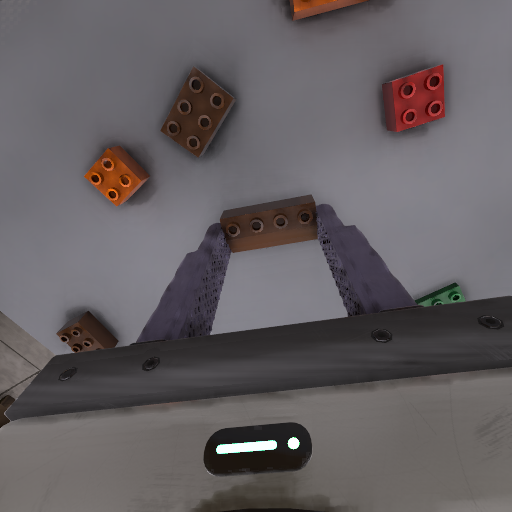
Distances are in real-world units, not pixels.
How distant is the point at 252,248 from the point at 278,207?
39 mm

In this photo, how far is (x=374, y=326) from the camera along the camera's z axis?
0.07 metres

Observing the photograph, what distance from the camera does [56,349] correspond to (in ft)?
1.09

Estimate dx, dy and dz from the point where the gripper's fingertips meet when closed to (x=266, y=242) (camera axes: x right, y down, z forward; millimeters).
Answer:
(-3, 9, 0)

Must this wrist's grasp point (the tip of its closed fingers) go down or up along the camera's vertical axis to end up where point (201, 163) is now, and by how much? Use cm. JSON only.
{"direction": "up", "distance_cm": 5.6}

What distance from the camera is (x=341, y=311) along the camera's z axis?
29.4cm

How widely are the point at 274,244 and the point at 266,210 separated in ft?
0.10

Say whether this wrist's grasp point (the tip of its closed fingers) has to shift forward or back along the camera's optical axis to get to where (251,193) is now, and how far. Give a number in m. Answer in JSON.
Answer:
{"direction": "forward", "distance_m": 0.037}

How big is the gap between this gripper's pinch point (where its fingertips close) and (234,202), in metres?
0.06

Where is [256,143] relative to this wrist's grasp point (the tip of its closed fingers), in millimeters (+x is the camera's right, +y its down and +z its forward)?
(-10, -69, 19)

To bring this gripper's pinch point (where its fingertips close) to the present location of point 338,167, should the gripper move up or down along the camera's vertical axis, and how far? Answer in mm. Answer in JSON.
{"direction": "up", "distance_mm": 52}

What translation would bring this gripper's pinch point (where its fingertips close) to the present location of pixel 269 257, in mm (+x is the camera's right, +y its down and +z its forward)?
(2, 20, 63)

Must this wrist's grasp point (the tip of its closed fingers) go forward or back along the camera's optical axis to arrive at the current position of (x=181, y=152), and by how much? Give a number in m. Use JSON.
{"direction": "forward", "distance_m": 0.024}

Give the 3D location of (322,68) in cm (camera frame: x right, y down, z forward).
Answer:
(4.6, -13.1, 20.3)

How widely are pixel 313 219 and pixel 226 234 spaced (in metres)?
0.06

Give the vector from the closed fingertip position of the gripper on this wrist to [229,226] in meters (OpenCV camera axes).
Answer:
(-0.028, -0.001, -0.016)

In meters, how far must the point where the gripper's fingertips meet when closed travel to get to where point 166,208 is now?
0.10

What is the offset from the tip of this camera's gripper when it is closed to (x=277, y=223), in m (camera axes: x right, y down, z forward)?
(0.003, -0.003, -0.015)

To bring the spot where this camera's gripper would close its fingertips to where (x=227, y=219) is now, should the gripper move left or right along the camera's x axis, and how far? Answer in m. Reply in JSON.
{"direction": "left", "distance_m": 0.030}

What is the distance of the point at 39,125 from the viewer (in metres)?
0.23
